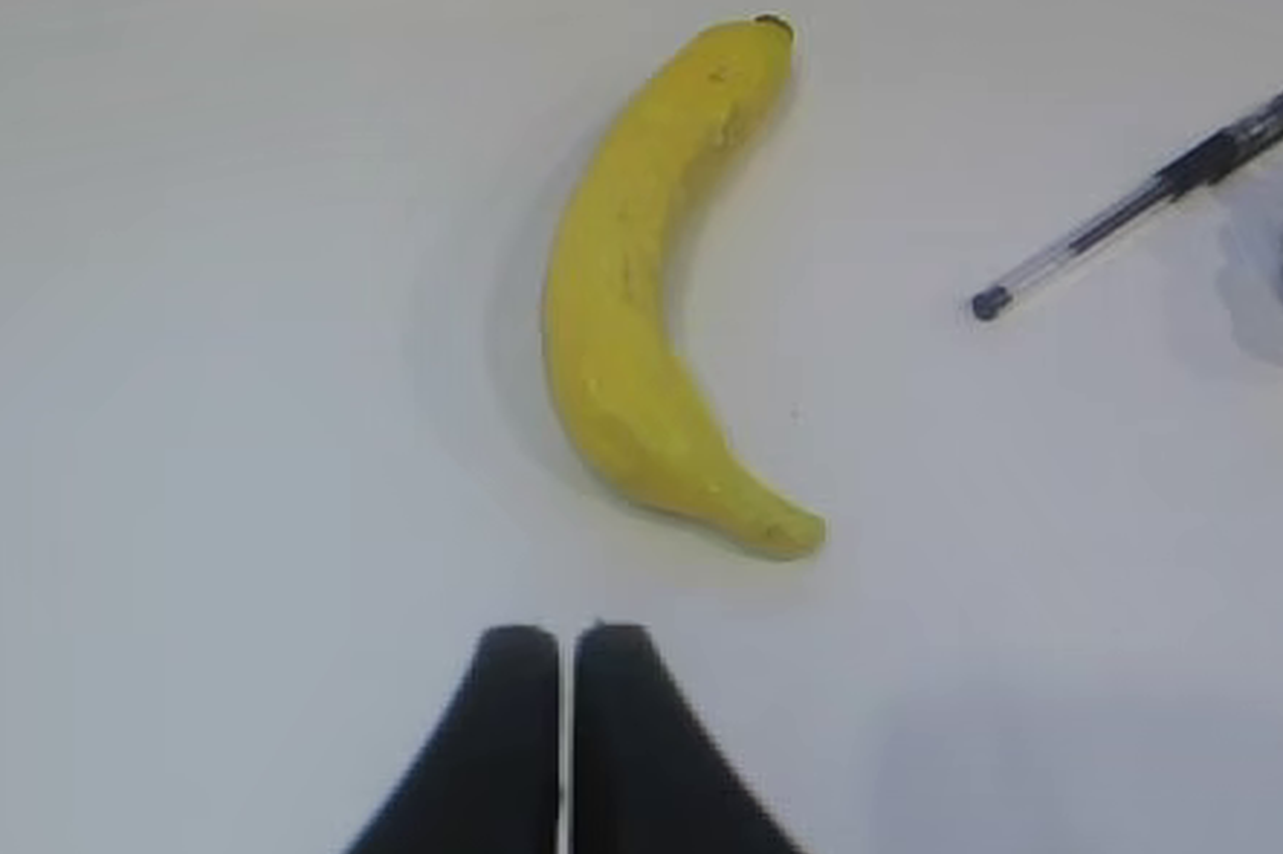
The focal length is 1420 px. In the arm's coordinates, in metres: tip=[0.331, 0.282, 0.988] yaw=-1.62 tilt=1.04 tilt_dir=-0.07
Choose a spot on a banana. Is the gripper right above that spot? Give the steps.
Banana: pixel (629, 403)
Spot straight below the gripper: below the picture
Error right in the picture: about 0.026 m
Error up in the picture: about 0.172 m
Picture right, in the arm's axes = (cos(yaw), sin(yaw)) = (cos(-1.62), sin(-1.62)) = (-0.049, -0.999)
Picture up, in the arm's axes = (-sin(yaw), cos(yaw)) = (0.999, -0.049)
Move = error right * picture right + error up * picture up = 0.026 * (-0.049, -0.999) + 0.172 * (0.999, -0.049) = (0.171, -0.034) m
Target = tip + move = (0.331, 0.282) + (0.171, -0.034) = (0.502, 0.248) m
Distance to move = sqrt(0.171^2 + (-0.034)^2) = 0.174 m
Lined up (within 0.02 m)? 0.174 >= 0.02, so no
